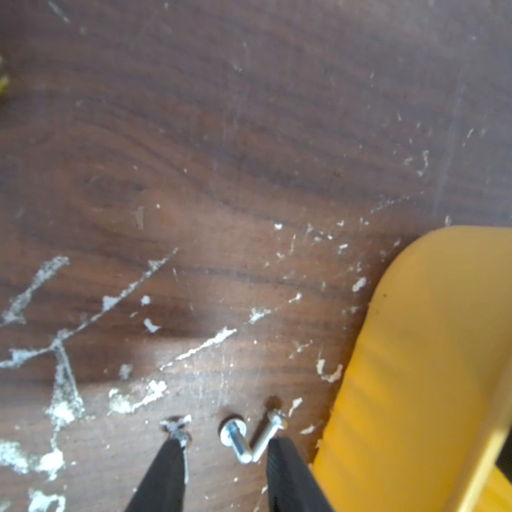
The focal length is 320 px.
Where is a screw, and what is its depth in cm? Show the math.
Location: (232, 430)
Edge pixels: (230, 417), (239, 461)
Apparent span = √((239 − 230)² + (461 − 417)²) = 45 px
Real span ≈ 2.0 cm
Distance = focal length × real span / apparent span = 320 × 2.0 / 45 = 14.2 cm
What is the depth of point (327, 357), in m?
0.146
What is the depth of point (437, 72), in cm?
12.8
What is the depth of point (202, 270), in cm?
11.2
